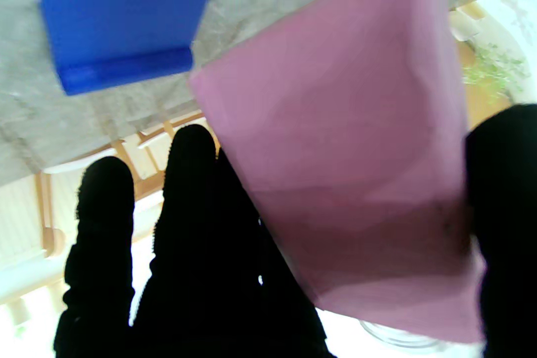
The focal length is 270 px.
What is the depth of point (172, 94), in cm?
38.1
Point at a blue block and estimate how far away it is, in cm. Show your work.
Pixel: (117, 40)
Edges: (50, 47), (190, 47)
Apparent span = 190 - 50 = 140 px
Actual span ≈ 11.1 cm
Depth = focal length × actual span / apparent span = 270 × 11.1 / 140 = 21.4 cm
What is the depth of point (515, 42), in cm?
57.2
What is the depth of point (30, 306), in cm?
41.8
